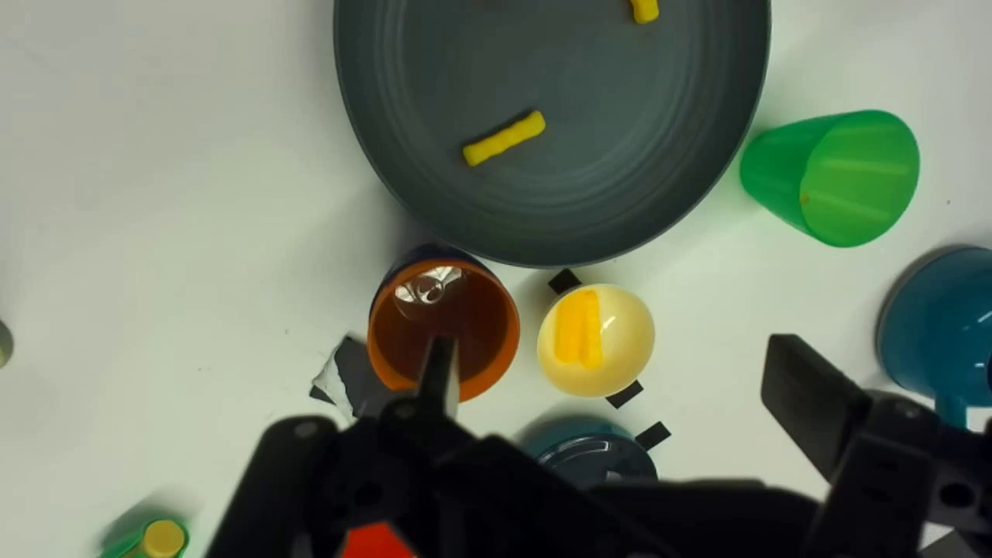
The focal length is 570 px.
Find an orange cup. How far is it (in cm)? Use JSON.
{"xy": [442, 297], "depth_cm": 34.7}
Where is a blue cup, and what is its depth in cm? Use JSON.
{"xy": [935, 322], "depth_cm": 42.9}
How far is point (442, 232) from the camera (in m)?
0.339
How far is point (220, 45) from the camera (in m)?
0.318
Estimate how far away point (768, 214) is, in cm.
41.5
